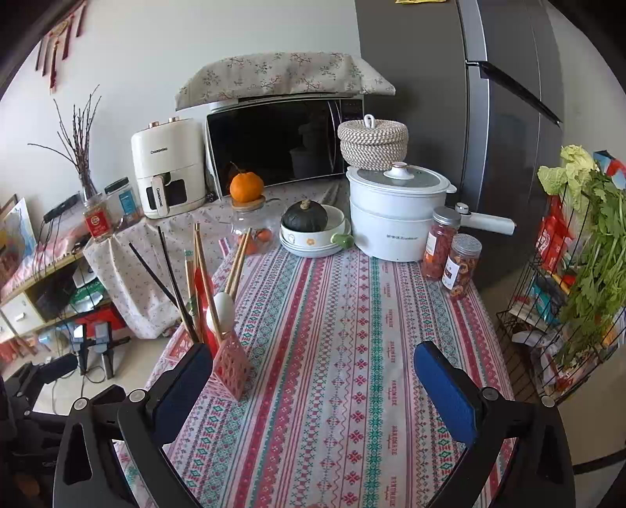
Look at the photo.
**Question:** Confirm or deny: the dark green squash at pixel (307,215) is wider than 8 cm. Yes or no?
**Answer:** yes

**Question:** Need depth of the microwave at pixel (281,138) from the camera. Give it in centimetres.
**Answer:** 57.3 cm

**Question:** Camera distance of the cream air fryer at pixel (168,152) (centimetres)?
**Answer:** 51.9 cm

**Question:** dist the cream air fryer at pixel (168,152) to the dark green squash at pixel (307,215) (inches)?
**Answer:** 17.6 in

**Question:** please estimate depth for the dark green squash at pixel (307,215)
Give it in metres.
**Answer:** 0.516 m

